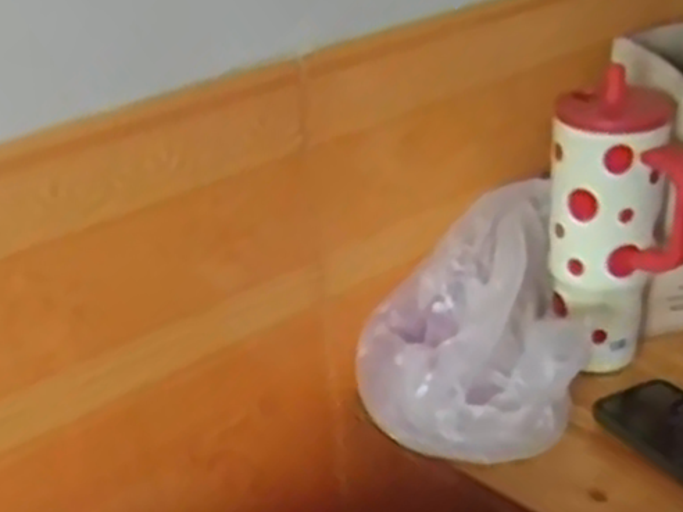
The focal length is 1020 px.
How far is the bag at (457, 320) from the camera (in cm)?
76.7
